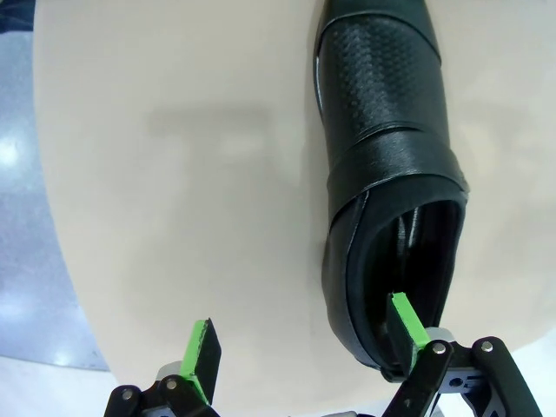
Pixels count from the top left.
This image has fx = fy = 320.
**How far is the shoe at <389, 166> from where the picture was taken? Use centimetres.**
12.8 cm

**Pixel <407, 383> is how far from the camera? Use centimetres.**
8.1 cm

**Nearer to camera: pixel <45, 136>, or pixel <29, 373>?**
pixel <45, 136>

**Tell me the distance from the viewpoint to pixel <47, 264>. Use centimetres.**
116.5 cm

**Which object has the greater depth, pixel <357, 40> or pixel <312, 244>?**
pixel <312, 244>

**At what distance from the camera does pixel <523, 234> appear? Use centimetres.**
25.9 cm

